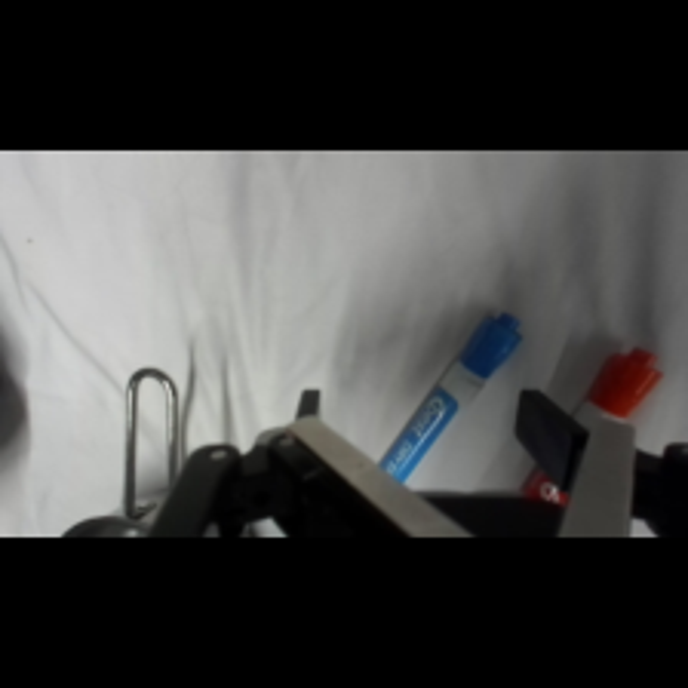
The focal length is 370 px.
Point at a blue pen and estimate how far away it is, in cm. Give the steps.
Position in the image: (456, 391)
Edges: (438, 385), (464, 406)
Size in pixels = sqrt((464 - 438)^2 + (406 - 385)^2) = 33 px
Actual size ≈ 1.5 cm
Depth = focal length * actual size / size in pixels = 370 * 1.5 / 33 = 16.8 cm
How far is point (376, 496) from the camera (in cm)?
7.8
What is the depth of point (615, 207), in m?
0.147
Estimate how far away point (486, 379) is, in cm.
16.7
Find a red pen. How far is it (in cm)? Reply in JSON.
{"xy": [625, 379], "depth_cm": 15.2}
